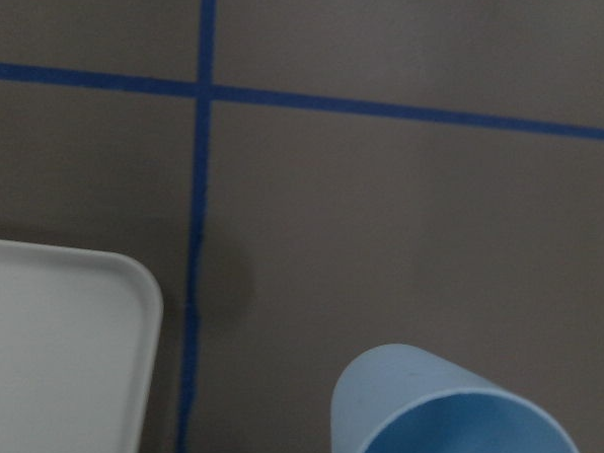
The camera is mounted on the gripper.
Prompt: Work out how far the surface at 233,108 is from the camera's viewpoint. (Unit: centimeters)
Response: About 31.0 centimeters.

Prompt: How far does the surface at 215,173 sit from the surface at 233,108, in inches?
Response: Around 1.8 inches.

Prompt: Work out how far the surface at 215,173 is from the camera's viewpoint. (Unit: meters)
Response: Estimated at 0.304 meters.

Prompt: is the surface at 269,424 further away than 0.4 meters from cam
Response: no

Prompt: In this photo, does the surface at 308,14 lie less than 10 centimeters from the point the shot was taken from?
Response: no

